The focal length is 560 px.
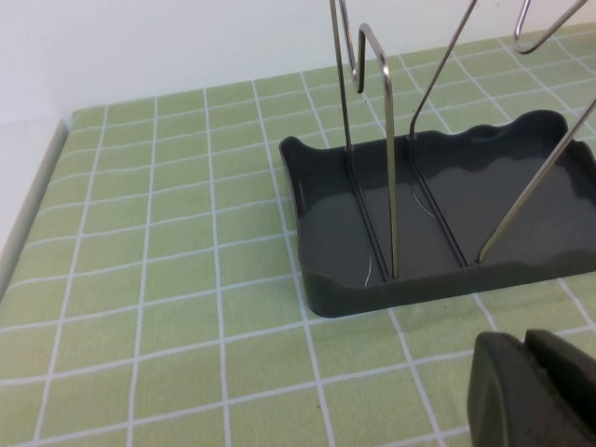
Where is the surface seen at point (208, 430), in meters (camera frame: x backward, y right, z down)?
(-0.279, -0.043, 0.099)

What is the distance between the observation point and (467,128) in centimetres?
45.9

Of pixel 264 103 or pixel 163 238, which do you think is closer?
pixel 163 238

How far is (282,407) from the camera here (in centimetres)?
28.3

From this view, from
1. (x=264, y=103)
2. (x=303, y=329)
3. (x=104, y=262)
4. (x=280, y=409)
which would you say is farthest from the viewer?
(x=264, y=103)

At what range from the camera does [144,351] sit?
12.69 inches

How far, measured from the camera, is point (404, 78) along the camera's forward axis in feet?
1.768

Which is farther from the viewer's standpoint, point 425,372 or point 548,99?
point 548,99

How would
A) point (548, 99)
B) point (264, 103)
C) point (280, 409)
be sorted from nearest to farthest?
1. point (280, 409)
2. point (548, 99)
3. point (264, 103)

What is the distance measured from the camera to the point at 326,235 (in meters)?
0.380

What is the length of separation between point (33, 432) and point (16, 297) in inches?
4.34

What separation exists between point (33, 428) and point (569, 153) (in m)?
0.383

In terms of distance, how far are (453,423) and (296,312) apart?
106mm

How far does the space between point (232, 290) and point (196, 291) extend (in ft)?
0.075

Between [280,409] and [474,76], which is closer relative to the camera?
[280,409]

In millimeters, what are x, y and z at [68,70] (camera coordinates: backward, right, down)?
(-543, -216, -154)

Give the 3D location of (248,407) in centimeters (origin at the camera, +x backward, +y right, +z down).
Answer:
(-28.6, -2.3, 8.9)

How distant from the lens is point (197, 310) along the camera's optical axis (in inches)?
13.44

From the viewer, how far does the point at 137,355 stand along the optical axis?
321 mm

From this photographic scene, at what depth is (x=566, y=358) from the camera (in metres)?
0.097

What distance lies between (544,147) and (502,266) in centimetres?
15.4

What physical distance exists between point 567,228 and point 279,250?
7.20 inches

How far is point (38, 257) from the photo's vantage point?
399 mm
